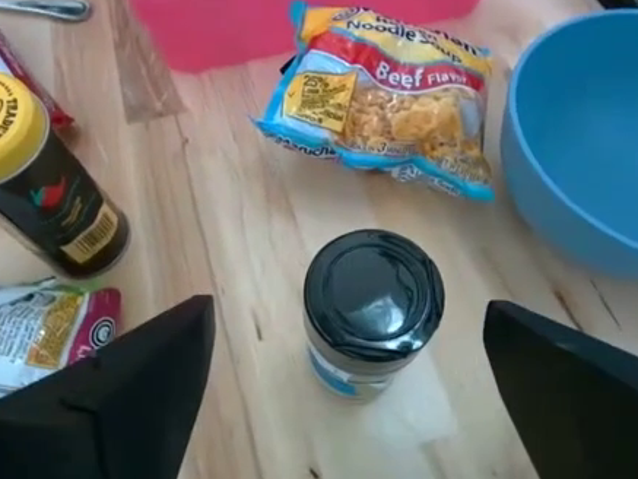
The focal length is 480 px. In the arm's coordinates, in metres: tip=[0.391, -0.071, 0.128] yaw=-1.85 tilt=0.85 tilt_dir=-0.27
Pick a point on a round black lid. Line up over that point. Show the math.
Round black lid: at (374, 286)
Going straight down, the gripper lands at: (343, 368)
Offset right in the image ≈ 0.010 m
Offset up in the image ≈ 0.022 m
Image right, in the arm's axes = (cos(yaw), sin(yaw)) = (cos(-1.85), sin(-1.85)) = (-0.276, -0.961)
Image up, in the arm's axes = (-sin(yaw), cos(yaw)) = (0.961, -0.276)
Move = offset right · image right + offset up · image up = 0.010 · (-0.276, -0.961) + 0.022 · (0.961, -0.276) = (0.018, -0.016) m
Target = tip + move = (0.391, -0.071) + (0.018, -0.016) = (0.409, -0.087) m
Length of the move = √(0.018² + (-0.016)²) = 0.024 m
Lined up already (within 0.02 m)? 0.024 ≥ 0.02, so no
